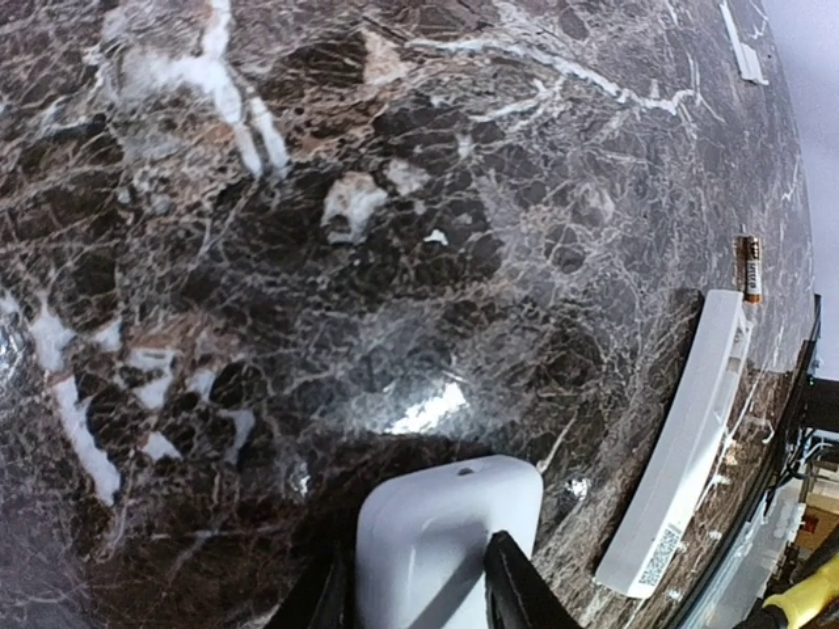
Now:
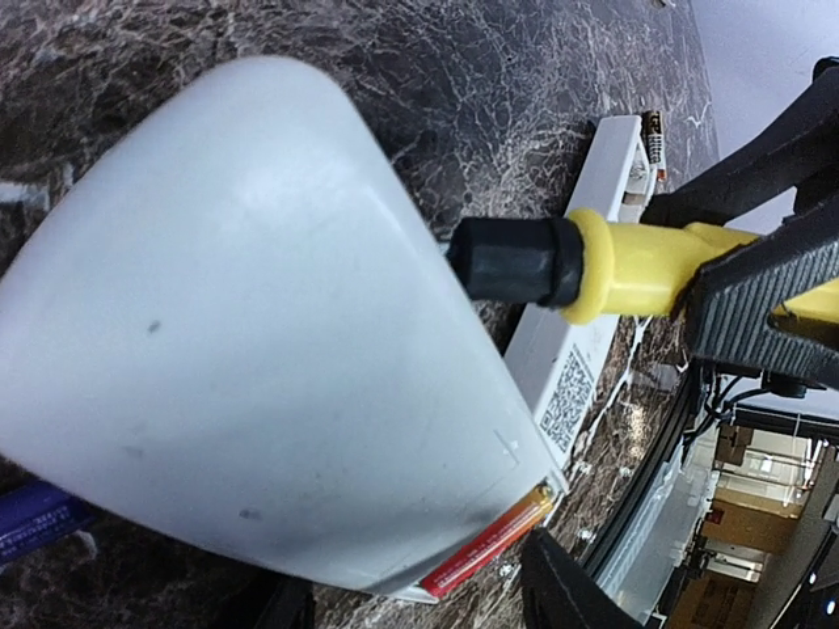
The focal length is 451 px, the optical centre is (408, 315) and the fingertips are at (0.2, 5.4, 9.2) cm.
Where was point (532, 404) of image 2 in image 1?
[635, 570]
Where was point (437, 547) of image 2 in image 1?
out of view
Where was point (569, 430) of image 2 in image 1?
[660, 571]
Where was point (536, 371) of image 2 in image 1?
[640, 545]
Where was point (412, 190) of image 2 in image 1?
[570, 452]
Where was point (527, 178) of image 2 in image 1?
[648, 388]
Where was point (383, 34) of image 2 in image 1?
[554, 342]
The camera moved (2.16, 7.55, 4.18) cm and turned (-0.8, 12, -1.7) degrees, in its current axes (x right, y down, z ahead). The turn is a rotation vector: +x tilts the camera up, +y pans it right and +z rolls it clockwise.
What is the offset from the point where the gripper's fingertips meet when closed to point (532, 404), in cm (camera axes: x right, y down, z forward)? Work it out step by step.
Match in image 1: (635, 570)
Lens distortion: too large to triangulate
Estimated depth ≈ 12.1 cm
Right of the camera ≈ 3.5 cm
Down from the camera ≈ 2.5 cm
From the fingertips = (right, down, depth) − fingertips = (3.5, 2.5, 12.1) − (0.2, 5.4, 9.2) = (3.3, -2.9, 2.9) cm
Between the fingers? no
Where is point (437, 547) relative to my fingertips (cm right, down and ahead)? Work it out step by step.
Match in image 1: out of view, so can't triangulate
Estimated depth ≈ 8.4 cm
Right of the camera ≈ 0.6 cm
Down from the camera ≈ 4.7 cm
From the fingertips = (right, down, depth) − fingertips = (0.6, 4.7, 8.4) − (0.2, 5.4, 9.2) = (0.4, -0.7, -0.8) cm
Between the fingers? yes
